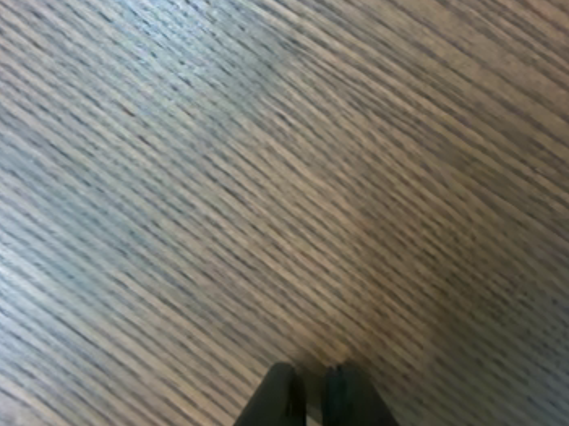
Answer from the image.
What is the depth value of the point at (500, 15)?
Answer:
Roughly 3 inches.
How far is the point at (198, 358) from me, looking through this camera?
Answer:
Roughly 4 inches.
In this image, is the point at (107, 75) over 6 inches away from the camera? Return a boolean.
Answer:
False
